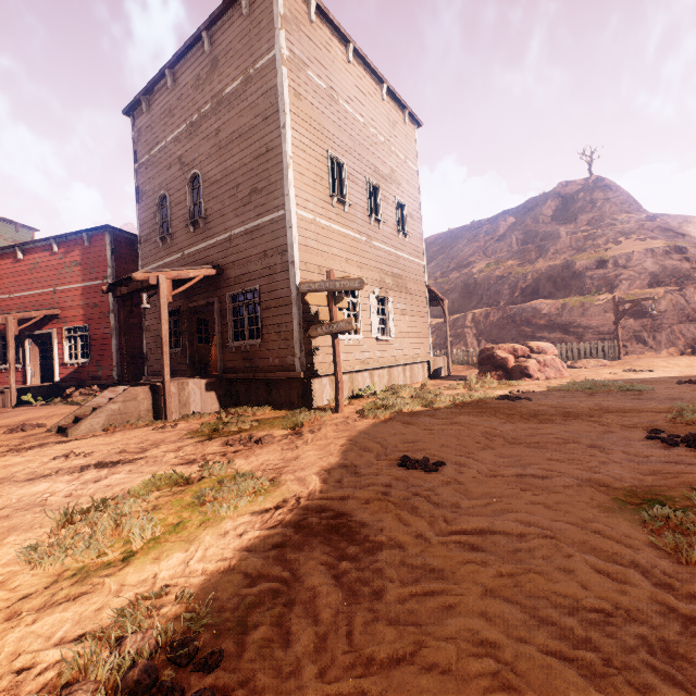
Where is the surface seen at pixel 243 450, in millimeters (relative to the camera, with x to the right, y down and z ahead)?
(-1656, 1622, 5492)

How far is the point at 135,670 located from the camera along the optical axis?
160 centimetres

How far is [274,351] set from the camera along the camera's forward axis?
8.98 m

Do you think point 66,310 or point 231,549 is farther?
point 66,310

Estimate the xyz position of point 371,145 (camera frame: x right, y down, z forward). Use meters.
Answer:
(0.80, -6.92, 11.87)

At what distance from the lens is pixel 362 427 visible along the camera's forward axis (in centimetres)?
618

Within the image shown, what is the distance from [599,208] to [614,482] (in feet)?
151

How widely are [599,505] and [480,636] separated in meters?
1.99

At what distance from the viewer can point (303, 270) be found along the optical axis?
8.76 metres

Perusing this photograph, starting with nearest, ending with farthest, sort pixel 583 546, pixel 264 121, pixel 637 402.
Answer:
1. pixel 583 546
2. pixel 637 402
3. pixel 264 121

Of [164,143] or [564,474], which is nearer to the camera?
[564,474]

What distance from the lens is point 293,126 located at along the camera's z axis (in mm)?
8750

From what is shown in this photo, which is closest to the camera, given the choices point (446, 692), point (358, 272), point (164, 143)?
point (446, 692)

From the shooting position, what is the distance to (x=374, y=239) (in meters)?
11.7

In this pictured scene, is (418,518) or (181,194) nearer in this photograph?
(418,518)

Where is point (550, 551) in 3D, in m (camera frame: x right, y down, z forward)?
(1.43, 1.44, 2.46)

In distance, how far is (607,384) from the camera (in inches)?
354

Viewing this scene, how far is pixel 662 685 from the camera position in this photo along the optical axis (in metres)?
1.46

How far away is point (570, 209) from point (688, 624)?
164 feet

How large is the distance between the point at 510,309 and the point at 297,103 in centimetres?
1940

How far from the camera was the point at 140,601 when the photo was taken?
6.78 feet

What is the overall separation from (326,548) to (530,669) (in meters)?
1.46

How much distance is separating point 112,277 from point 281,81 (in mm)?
10194
